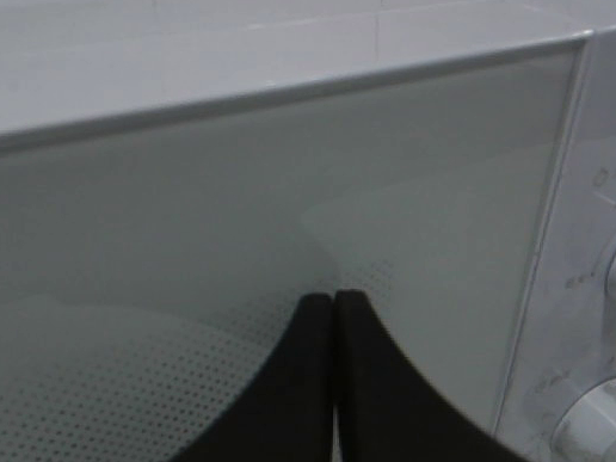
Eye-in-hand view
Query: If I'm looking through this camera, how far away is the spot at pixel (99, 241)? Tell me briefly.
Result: Looks like 9.7 centimetres.
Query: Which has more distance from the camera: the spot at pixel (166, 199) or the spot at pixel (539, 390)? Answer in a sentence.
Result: I think the spot at pixel (539, 390).
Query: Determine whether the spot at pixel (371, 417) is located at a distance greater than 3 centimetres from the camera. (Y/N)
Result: Y
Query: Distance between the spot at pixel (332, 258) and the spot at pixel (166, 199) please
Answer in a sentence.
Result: It comes to 3.7 centimetres.
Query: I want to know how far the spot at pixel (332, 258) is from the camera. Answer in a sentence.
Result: The camera is 11.9 centimetres from the spot at pixel (332, 258).
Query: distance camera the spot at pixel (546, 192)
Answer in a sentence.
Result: The camera is 13.5 centimetres from the spot at pixel (546, 192).
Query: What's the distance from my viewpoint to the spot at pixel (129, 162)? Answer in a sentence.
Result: The depth is 9.3 centimetres.
